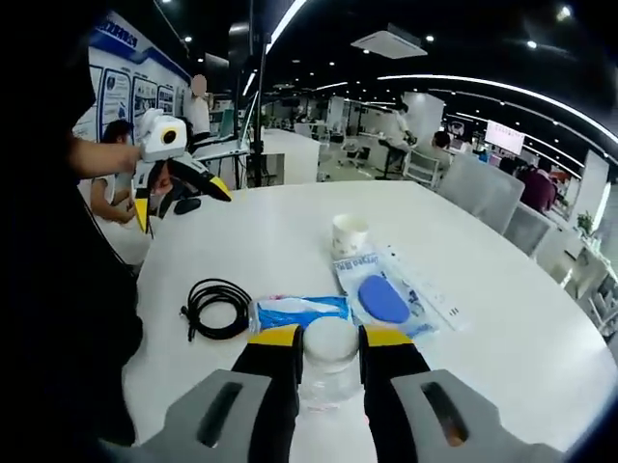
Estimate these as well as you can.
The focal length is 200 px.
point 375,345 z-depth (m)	0.088
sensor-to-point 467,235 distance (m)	0.616
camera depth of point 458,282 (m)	0.410
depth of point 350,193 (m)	0.794
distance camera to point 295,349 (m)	0.085
